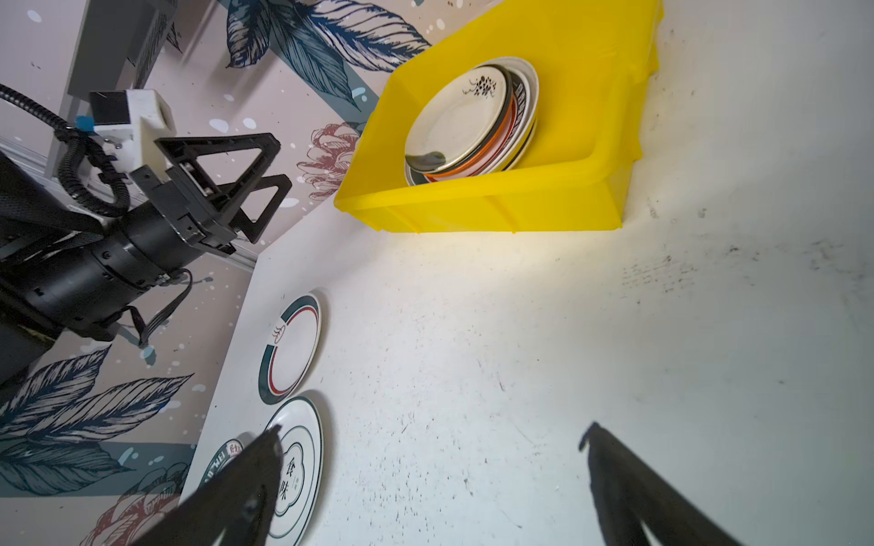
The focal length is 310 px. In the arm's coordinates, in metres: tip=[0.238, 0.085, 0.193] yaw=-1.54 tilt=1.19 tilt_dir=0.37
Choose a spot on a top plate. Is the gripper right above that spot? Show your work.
Top plate: pixel (456, 120)
Going straight down, the gripper lands at: (601, 468)
Offset right in the image ≈ -0.052 m
Offset up in the image ≈ 0.359 m
Image right, in the arm's axes = (cos(yaw), sin(yaw)) = (cos(-1.54), sin(-1.54)) = (0.031, -1.000)
Image up, in the arm's axes = (-sin(yaw), cos(yaw)) = (1.000, 0.031)
Move = offset right × image right + offset up × image up = -0.052 × (0.031, -1.000) + 0.359 × (1.000, 0.031) = (0.357, 0.063) m
Target = tip + move = (0.238, 0.085) + (0.357, 0.063) = (0.595, 0.148) m
Distance to move = √(0.357² + 0.063²) = 0.363 m
Lined up (within 0.02 m)? 0.363 ≥ 0.02, so no
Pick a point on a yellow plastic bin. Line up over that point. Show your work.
Yellow plastic bin: pixel (587, 42)
Going straight down, the gripper lands at: (601, 468)
Offset right in the image ≈ 0.107 m, ignoring height (the point only appears left of the landing spot because of the viewpoint)
Offset up in the image ≈ 0.380 m
Image right, in the arm's axes = (cos(yaw), sin(yaw)) = (cos(-1.54), sin(-1.54)) = (0.031, -1.000)
Image up, in the arm's axes = (-sin(yaw), cos(yaw)) = (1.000, 0.031)
Move = offset right × image right + offset up × image up = 0.107 × (0.031, -1.000) + 0.380 × (1.000, 0.031) = (0.383, -0.095) m
Target = tip + move = (0.238, 0.085) + (0.383, -0.095) = (0.621, -0.010) m
Distance to move = √(0.383² + (-0.095)²) = 0.395 m
Already lined up (within 0.02 m)? 0.395 ≥ 0.02, so no
